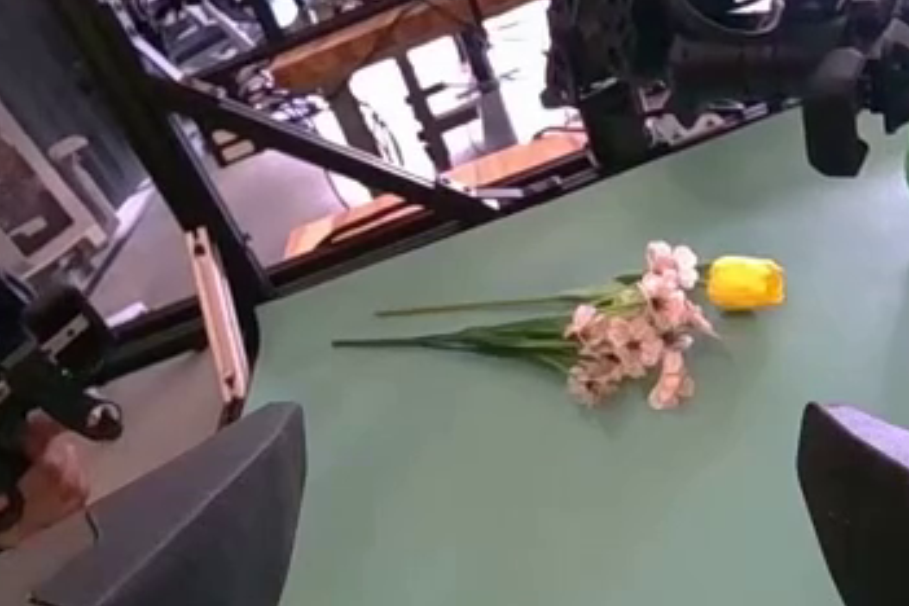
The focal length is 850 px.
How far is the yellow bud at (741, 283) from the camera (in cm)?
51.0
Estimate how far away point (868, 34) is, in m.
0.48
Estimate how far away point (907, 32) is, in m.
0.46
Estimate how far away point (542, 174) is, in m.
0.78
